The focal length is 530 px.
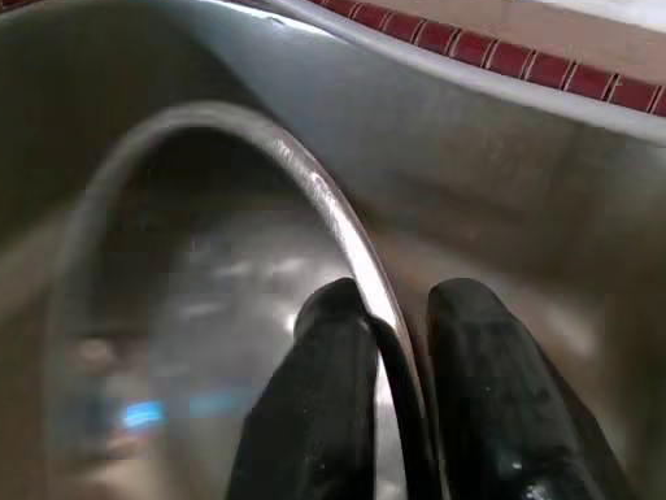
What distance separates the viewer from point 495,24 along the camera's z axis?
0.27 m

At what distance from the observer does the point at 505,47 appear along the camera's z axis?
0.827 feet

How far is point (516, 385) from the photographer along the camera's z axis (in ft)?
0.20

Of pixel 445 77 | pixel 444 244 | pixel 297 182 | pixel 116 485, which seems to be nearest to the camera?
pixel 297 182

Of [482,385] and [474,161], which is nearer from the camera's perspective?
[482,385]

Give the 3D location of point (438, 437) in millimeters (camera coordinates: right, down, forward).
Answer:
(16, 28, 76)

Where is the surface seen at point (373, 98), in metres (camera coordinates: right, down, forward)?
(0.022, -0.082, 0.283)

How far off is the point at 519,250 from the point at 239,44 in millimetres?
204

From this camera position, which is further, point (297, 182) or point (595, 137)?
point (595, 137)

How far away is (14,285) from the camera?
32.7cm

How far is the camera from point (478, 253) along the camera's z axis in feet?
1.04

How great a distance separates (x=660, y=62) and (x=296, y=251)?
22.1 centimetres

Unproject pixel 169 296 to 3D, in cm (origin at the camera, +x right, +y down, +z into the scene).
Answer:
(-5.0, 1.4, 16.1)

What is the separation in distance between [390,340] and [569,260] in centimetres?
23.6

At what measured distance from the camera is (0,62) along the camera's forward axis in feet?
0.96

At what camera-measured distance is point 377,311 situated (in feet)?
0.27

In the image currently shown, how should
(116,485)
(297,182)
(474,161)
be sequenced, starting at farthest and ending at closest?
(474,161) → (116,485) → (297,182)

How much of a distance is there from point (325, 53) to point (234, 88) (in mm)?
78

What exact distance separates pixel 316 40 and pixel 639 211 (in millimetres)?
184

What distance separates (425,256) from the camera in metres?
0.34

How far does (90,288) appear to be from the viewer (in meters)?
0.17

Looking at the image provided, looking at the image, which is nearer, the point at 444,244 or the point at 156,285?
the point at 156,285

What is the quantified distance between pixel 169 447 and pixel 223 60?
0.24 meters
